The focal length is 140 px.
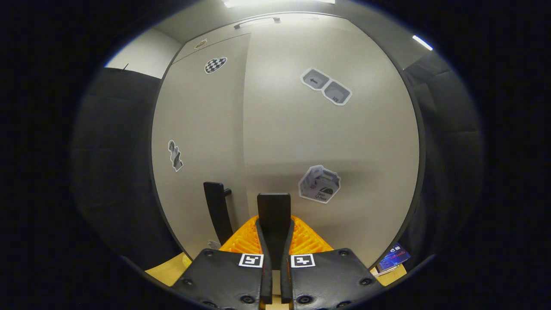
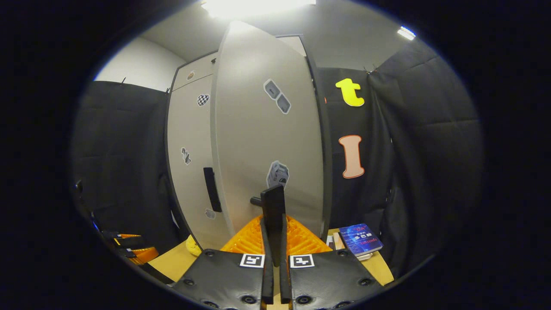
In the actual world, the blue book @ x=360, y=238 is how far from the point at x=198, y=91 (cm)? 97.1
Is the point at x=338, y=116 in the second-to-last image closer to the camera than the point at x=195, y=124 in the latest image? Yep
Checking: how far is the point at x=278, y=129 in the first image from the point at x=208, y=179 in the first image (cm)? 13.4
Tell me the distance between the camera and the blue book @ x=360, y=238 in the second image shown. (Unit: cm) 47.1
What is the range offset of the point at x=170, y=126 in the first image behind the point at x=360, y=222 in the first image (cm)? 6.7
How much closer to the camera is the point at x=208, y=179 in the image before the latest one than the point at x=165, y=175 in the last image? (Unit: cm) 76.2
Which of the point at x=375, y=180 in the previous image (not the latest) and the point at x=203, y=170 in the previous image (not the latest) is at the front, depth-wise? point at x=375, y=180 in the previous image (not the latest)
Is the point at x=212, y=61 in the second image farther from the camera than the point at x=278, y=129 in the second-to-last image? Yep
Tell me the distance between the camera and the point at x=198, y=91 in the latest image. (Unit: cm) 34.6
